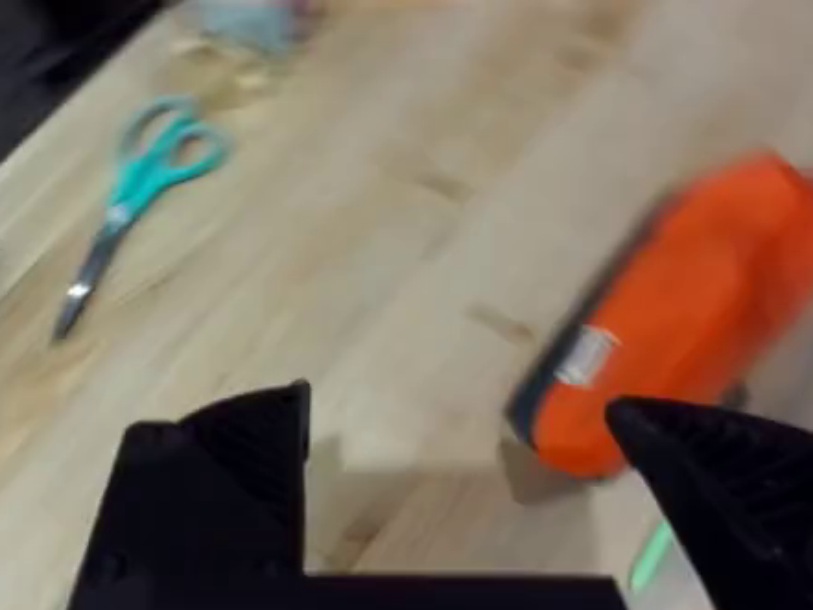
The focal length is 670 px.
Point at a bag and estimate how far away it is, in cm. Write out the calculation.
Pixel: (695, 303)
Edges: (553, 468), (804, 170)
Size in the image = √((804 − 553)² + (468 − 170)²) = 390 px
Actual size ≈ 23.7 cm
Distance = focal length × actual size / size in the image = 670 × 23.7 / 390 = 40.7 cm
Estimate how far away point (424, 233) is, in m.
0.474
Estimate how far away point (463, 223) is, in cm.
47.3
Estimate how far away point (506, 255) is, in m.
0.464
